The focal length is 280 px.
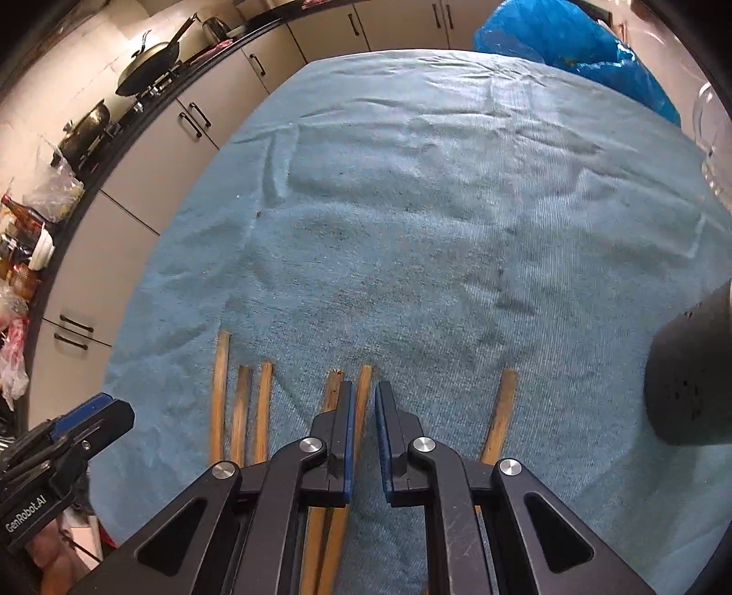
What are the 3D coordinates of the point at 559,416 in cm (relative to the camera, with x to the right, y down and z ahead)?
(9.3, 4.7, 10.1)

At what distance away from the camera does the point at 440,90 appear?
0.198 metres

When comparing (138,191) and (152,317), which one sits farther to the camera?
(138,191)

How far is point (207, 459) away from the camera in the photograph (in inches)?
5.43

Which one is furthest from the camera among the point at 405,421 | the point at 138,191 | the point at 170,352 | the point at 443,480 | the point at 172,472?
the point at 138,191

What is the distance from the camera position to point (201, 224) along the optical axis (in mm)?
210

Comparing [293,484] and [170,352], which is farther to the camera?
[170,352]

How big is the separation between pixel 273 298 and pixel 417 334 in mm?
86

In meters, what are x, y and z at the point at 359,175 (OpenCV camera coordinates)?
(-0.001, -0.098, 0.178)

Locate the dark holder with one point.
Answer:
(691,371)

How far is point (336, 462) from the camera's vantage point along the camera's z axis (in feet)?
0.247

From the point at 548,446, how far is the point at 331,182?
8.15 inches

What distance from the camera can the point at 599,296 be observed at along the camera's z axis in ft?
0.363

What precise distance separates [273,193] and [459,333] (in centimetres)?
16.8

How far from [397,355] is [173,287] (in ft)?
0.616

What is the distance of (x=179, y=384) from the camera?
16.1 centimetres

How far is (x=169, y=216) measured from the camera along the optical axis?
0.725 m

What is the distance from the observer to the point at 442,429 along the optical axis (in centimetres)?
11.5
